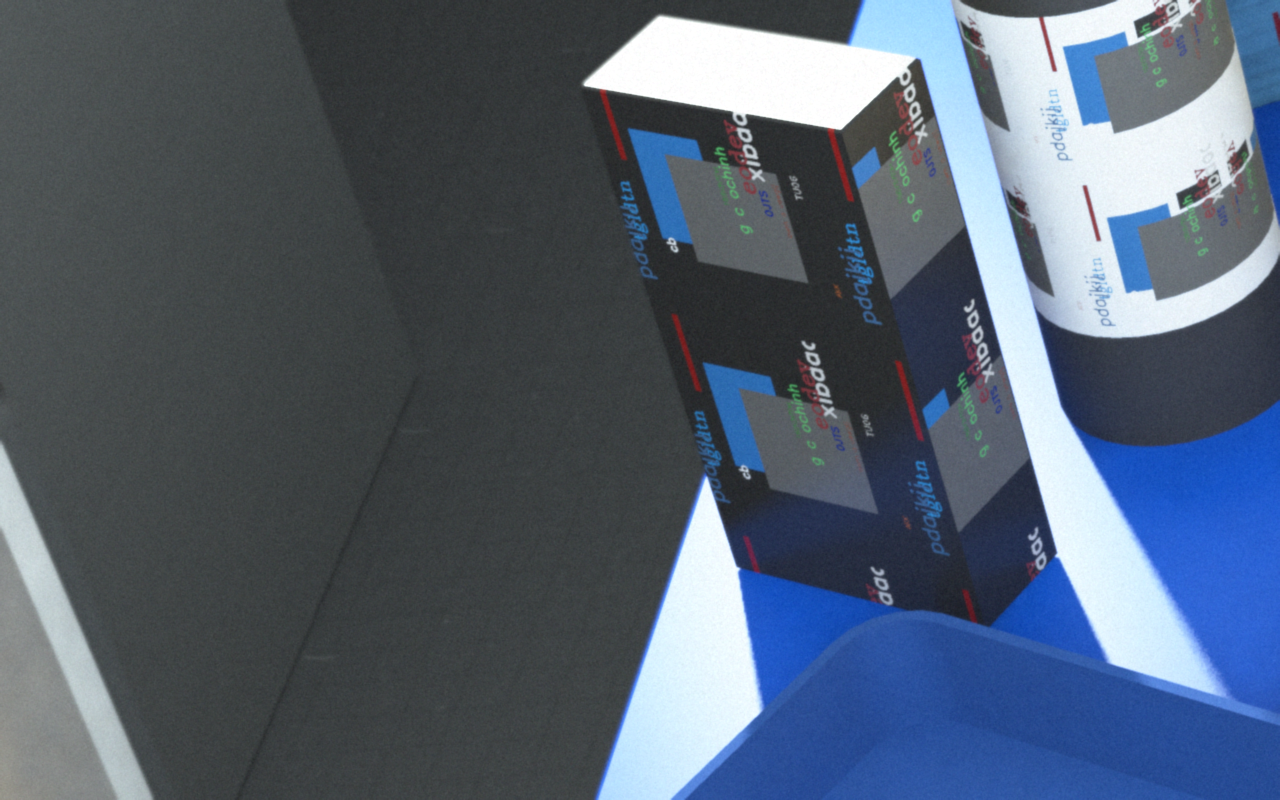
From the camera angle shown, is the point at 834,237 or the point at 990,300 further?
the point at 990,300

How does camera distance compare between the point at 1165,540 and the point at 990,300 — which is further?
the point at 990,300

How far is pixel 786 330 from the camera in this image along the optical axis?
1.308m

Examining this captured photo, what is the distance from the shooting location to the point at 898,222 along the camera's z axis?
4.160 ft

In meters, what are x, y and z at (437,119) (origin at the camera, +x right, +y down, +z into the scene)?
(-0.143, -0.199, 3.321)

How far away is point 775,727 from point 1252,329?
0.208 metres

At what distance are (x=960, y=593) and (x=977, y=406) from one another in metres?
0.057

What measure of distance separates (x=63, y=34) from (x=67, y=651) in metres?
0.341

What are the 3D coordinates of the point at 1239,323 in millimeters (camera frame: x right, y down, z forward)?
(175, -22, 1367)

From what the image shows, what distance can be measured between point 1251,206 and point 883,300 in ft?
0.466

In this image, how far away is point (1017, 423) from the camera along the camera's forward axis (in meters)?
1.327

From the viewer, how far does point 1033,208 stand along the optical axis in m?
1.353

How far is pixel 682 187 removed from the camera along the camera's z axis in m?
1.299

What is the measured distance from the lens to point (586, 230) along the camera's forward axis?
314.1 cm

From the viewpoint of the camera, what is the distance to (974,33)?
1327 mm

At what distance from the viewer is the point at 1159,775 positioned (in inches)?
49.24

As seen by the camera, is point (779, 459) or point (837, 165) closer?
point (837, 165)

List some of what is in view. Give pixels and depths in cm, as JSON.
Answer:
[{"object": "box", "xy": [823, 315], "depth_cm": 129.4}]
